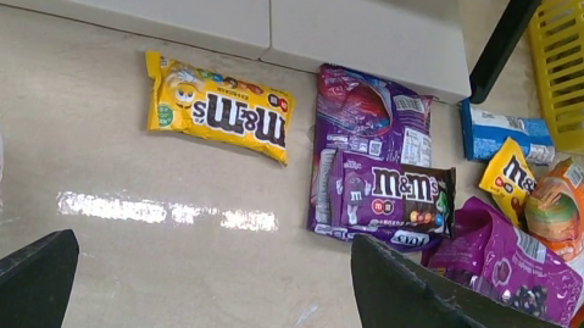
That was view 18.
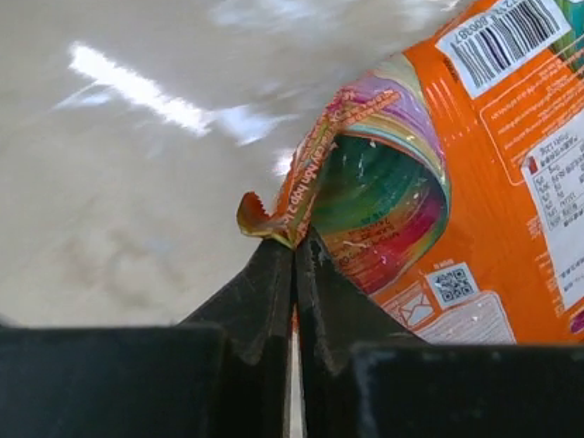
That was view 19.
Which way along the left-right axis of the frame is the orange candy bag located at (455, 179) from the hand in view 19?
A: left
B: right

B

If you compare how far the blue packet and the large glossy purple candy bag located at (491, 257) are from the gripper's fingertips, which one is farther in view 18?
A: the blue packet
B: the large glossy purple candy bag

A

